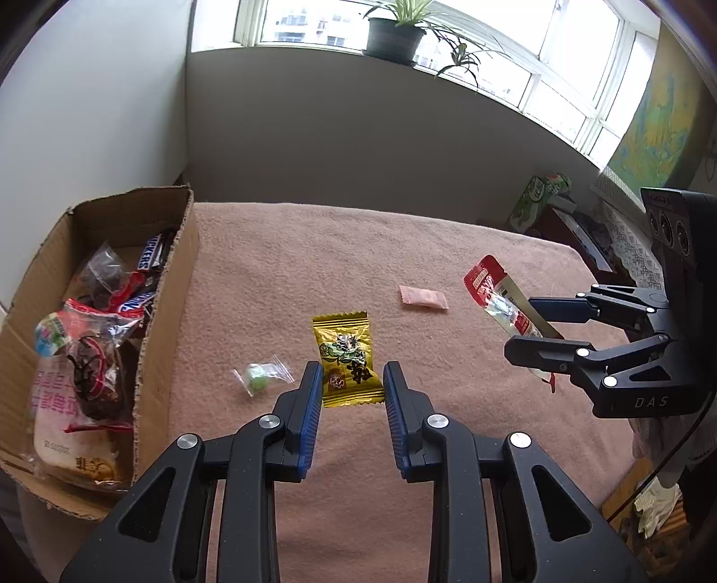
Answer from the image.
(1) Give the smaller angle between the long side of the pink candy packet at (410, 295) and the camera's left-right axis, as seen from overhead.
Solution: 2 degrees
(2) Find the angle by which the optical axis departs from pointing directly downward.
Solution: 42 degrees
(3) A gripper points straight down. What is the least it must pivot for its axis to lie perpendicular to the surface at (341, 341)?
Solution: 10 degrees
